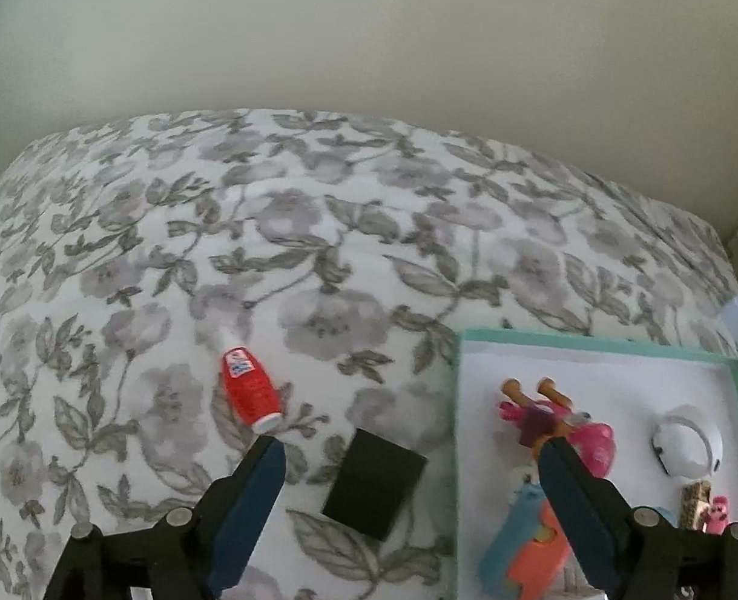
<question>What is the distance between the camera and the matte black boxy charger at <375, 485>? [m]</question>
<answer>0.17 metres.</answer>
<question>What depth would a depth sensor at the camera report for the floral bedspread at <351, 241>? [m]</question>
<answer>0.30 metres.</answer>
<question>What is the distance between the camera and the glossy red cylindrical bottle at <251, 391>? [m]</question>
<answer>0.21 metres.</answer>
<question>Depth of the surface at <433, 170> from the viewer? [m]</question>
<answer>0.36 metres.</answer>
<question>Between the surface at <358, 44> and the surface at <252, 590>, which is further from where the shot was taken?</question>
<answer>The surface at <358, 44>.</answer>
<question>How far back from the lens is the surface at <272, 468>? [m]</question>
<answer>0.10 metres.</answer>
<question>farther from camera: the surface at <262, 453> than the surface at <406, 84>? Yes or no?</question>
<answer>No.</answer>
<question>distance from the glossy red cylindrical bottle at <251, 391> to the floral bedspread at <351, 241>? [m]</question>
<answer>0.15 metres.</answer>
